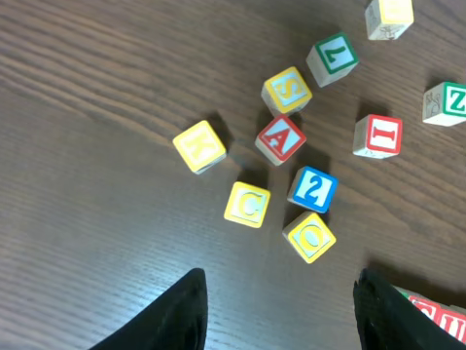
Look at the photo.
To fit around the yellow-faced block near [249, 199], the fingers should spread 3 centimetres.
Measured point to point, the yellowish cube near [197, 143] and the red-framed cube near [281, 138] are 7 centimetres apart.
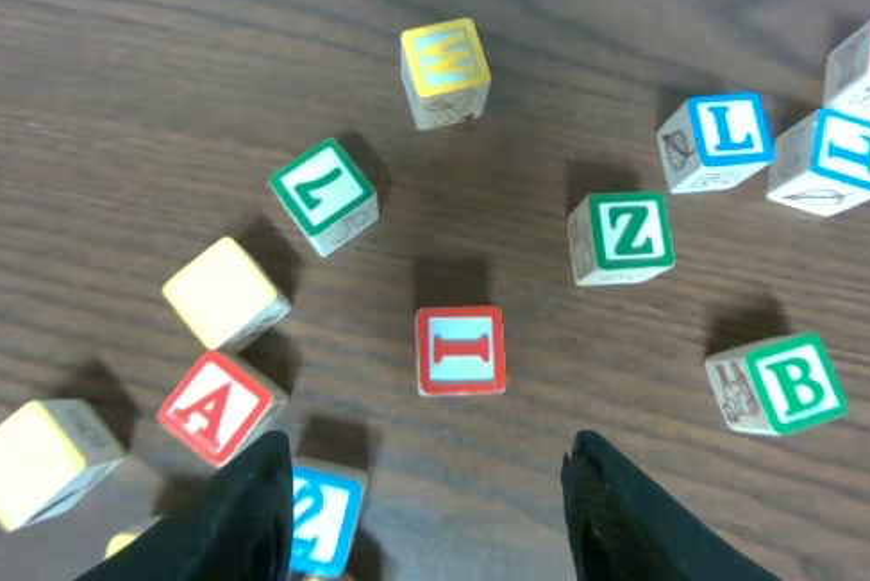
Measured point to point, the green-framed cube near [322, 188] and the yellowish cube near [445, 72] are 7 centimetres apart.
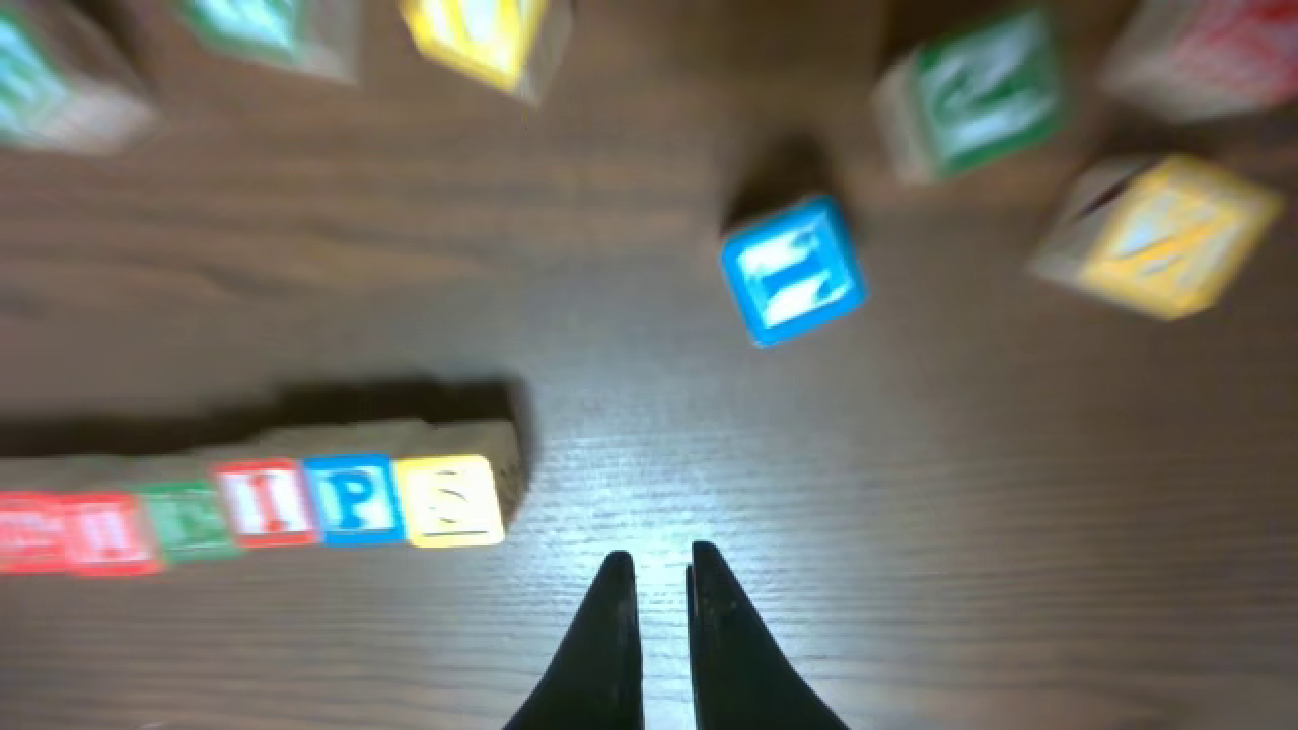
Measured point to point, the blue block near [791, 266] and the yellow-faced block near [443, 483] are 12 centimetres apart.
